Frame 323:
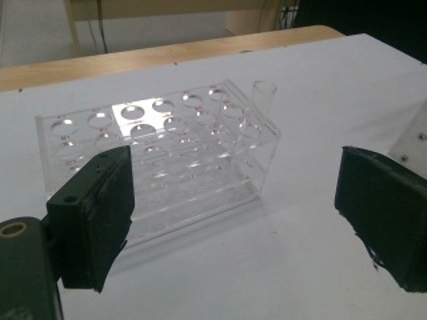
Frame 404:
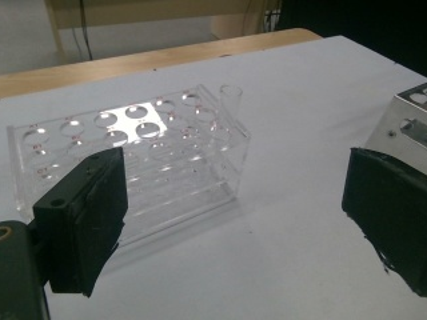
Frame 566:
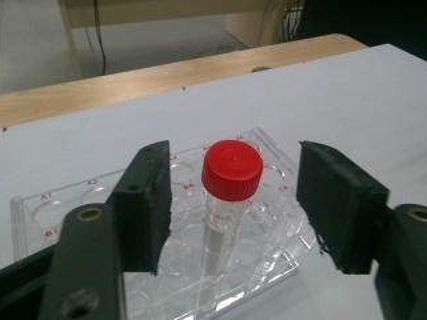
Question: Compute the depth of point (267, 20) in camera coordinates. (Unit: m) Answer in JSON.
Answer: {"result_m": 1.67}

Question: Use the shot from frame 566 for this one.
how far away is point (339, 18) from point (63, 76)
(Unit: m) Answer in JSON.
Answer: {"result_m": 1.44}

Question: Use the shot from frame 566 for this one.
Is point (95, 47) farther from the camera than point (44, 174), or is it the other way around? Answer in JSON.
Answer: {"result": "point (95, 47)"}

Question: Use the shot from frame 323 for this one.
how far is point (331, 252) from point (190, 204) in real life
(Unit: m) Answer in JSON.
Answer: {"result_m": 0.12}

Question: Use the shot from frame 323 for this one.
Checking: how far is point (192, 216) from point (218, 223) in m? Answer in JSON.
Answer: {"result_m": 0.02}

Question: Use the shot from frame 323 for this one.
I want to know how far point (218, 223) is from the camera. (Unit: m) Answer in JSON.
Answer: {"result_m": 0.23}

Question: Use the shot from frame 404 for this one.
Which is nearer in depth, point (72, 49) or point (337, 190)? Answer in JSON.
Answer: {"result": "point (337, 190)"}

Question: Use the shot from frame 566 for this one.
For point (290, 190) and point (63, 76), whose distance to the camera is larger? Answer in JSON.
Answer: {"result": "point (63, 76)"}

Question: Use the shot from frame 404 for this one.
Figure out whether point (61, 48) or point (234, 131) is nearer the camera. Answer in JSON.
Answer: {"result": "point (234, 131)"}

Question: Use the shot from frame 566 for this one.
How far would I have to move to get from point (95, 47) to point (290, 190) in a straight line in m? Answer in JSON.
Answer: {"result_m": 1.86}

